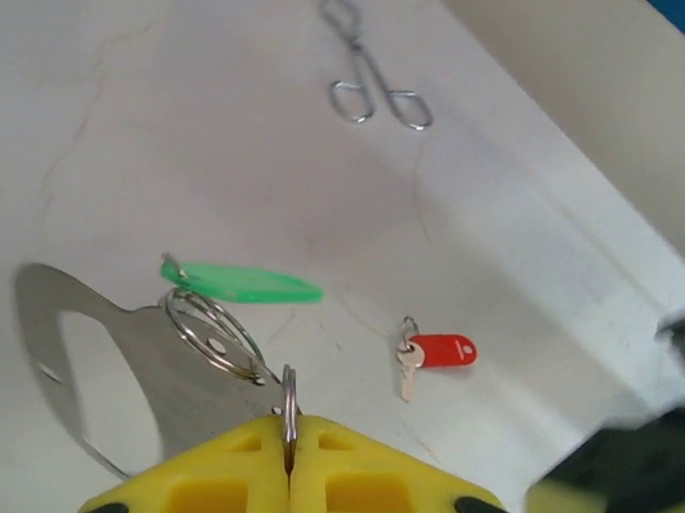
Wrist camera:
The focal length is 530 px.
How far the fingers are from the green key @ (243, 283) in cm? 22 centimeters
How far the fingers are from the red key @ (436, 352) in cm? 26 centimeters
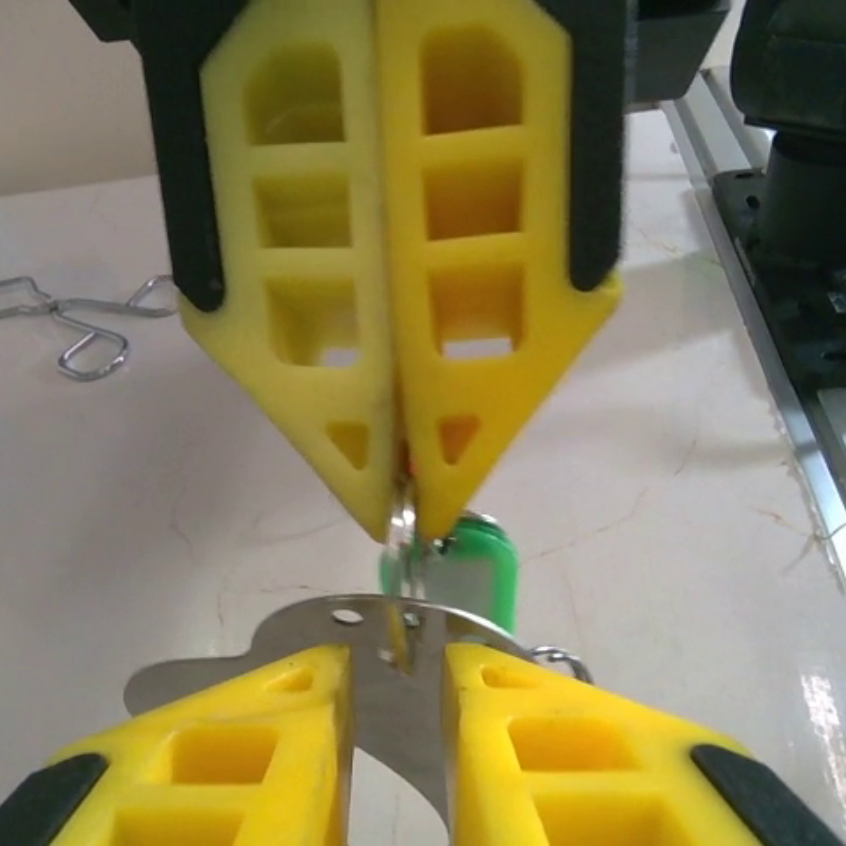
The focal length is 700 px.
How far the fingers are from the green-headed key @ (489, 568) in cm? 2 centimeters
